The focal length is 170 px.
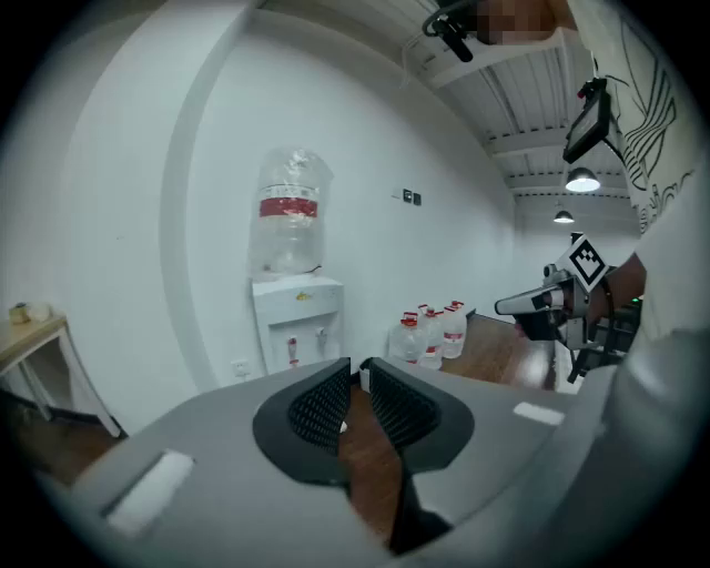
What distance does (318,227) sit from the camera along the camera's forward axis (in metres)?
0.574

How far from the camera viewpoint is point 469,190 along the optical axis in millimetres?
1653

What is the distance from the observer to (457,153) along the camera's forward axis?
1448 mm

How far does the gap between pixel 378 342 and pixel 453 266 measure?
3.666ft

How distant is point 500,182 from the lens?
2.472 meters

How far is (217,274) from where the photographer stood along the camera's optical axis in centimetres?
59.1

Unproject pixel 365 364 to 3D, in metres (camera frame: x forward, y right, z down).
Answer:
(1.099, 0.065, 0.579)

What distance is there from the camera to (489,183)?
2.078m

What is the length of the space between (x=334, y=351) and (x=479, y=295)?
253.9 centimetres

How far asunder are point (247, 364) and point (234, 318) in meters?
0.256

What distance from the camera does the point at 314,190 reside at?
514 mm

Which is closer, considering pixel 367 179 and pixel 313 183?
pixel 313 183

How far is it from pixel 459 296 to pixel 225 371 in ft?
7.272

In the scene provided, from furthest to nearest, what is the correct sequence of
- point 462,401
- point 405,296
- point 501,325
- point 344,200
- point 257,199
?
point 501,325, point 405,296, point 344,200, point 257,199, point 462,401

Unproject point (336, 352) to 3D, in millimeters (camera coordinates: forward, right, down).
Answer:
(645, -79, 285)

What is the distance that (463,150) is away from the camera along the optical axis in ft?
4.951

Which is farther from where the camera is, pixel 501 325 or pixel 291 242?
pixel 501 325
